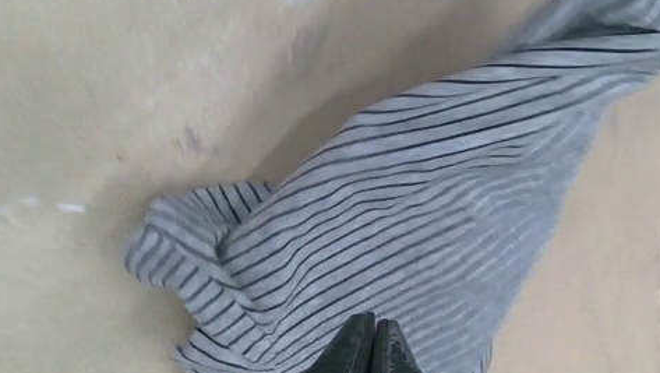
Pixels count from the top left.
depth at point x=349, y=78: 28.1 cm.
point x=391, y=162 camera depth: 23.4 cm.
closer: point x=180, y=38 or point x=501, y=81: Point x=501, y=81.
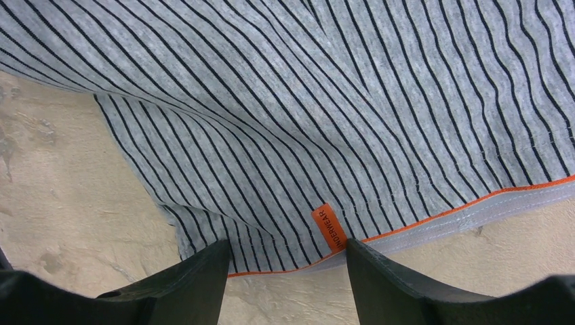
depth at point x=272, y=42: 11.8 cm.
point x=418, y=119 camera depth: 12.8 cm.
